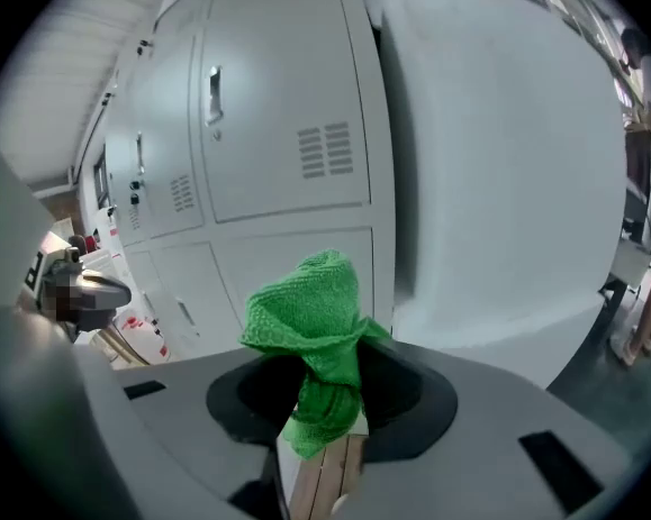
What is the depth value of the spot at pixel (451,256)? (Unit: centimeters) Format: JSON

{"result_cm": 17.8}

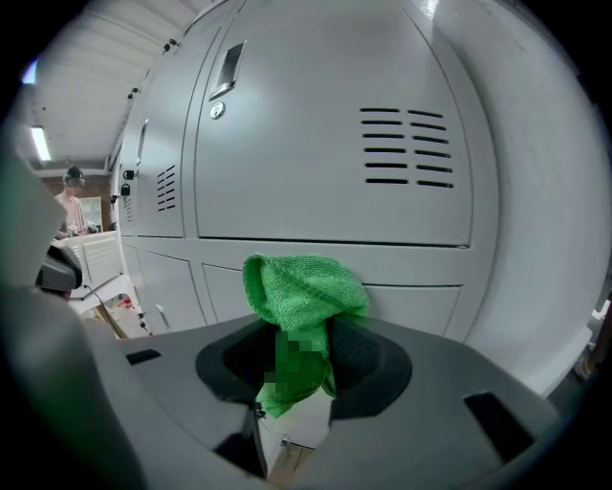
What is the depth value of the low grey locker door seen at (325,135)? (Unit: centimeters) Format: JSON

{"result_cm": 9.2}

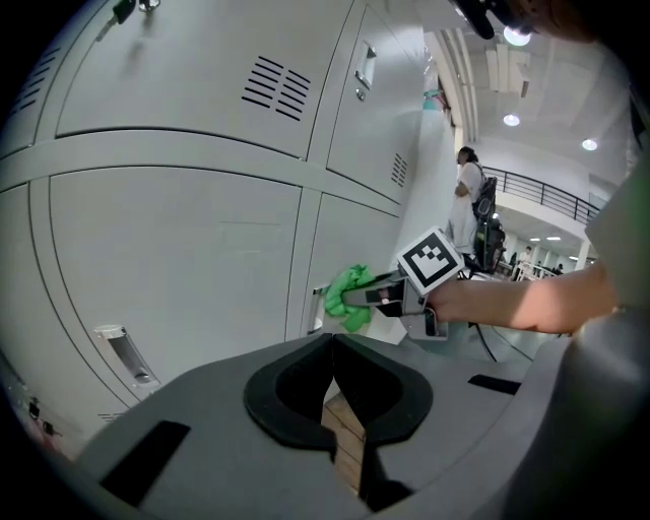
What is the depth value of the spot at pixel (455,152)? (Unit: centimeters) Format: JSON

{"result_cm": 45.8}

